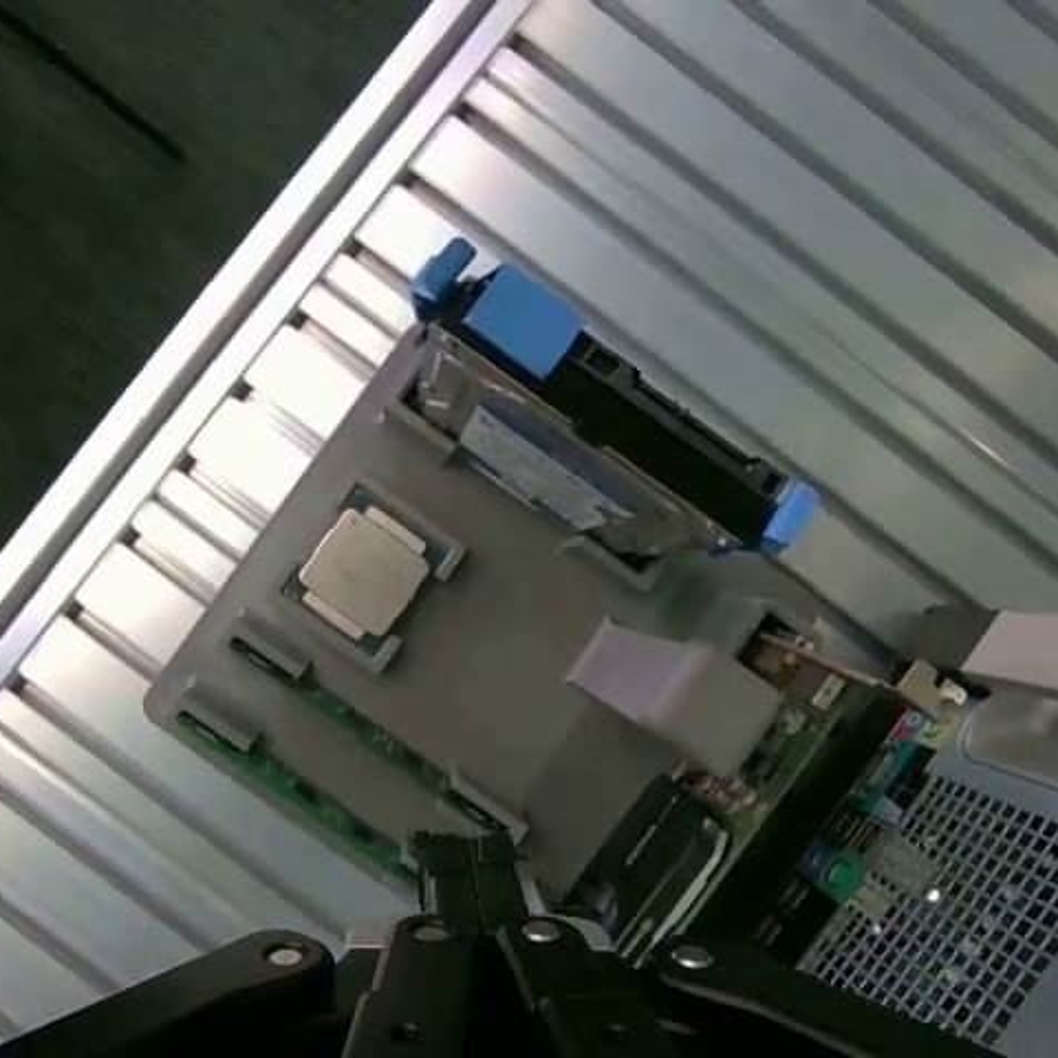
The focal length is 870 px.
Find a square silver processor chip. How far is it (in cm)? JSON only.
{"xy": [369, 567], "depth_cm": 35.7}
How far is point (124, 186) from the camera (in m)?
1.25
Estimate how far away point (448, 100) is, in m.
0.39
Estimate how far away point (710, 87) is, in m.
0.39
